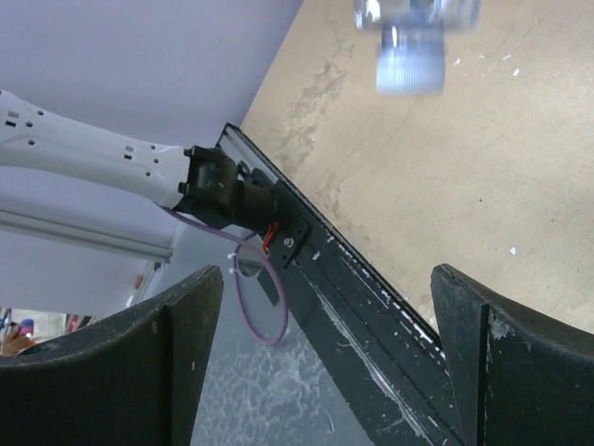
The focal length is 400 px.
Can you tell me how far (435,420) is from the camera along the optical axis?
12.67 inches

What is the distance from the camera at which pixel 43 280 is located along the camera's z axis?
3.084ft

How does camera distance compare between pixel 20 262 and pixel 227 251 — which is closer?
pixel 227 251

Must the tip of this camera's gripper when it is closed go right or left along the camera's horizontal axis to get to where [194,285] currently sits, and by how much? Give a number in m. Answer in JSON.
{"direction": "left", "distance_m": 0.041}

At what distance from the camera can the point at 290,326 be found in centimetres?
49.7

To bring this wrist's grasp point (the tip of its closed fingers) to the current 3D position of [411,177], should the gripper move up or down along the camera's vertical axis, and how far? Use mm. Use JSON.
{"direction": "up", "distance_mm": 65}

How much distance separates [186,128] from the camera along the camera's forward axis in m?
0.790

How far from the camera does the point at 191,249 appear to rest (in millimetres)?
794

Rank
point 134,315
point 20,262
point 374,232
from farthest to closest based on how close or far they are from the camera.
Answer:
point 20,262
point 374,232
point 134,315

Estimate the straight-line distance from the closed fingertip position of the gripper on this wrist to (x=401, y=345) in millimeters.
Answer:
255

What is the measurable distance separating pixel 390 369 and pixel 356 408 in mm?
54

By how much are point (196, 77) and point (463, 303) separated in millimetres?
732

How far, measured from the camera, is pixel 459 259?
346 millimetres

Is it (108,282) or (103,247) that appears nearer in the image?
(103,247)

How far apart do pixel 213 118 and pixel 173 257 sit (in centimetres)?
29.8

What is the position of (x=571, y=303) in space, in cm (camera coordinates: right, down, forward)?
(19.6, 5.7, 26.7)

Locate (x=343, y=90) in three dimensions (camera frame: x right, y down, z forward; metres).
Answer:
(0.065, -0.181, 0.548)

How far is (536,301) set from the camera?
11.25 inches

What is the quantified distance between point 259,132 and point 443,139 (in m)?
0.390

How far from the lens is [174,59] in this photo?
71.5cm

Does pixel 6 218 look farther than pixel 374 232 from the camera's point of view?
Yes

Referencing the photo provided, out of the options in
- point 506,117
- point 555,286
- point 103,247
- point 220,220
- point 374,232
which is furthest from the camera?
point 103,247

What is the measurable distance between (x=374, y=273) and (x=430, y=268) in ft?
0.240

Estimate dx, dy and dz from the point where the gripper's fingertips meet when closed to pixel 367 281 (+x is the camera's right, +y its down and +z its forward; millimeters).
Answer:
(64, 44, 273)

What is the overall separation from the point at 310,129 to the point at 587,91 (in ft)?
1.183

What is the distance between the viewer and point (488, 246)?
0.327 meters

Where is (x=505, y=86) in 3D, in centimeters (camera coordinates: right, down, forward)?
(19.1, -12.5, 35.2)
